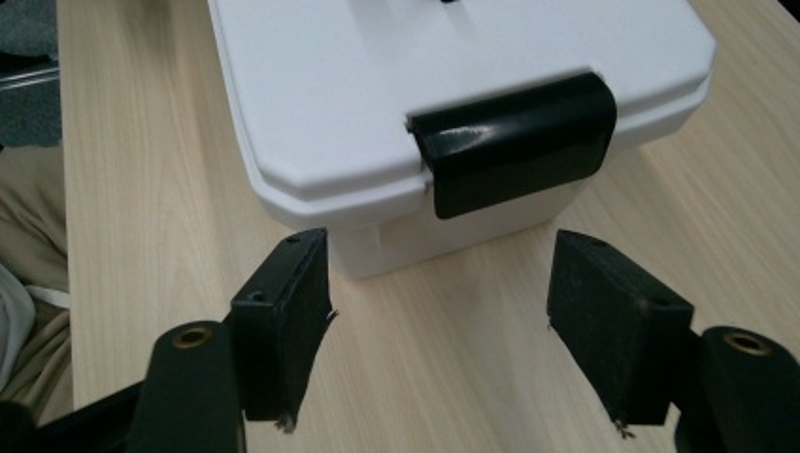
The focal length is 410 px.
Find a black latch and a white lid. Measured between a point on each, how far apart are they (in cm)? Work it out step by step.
Black latch: at (517, 144), depth ≈ 13.5 cm
White lid: at (336, 65), depth ≈ 14.5 cm
Gap in the image plane ≈ 6.8 cm
Depth gap = 14.5 − 13.5 = 1.0 cm
Distance = √(gap in the image plane² + depth gap²) = √(6.8² + 1.0²) = 6.9 cm
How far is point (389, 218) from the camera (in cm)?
14.8
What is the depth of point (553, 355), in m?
0.250
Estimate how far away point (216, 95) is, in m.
0.316
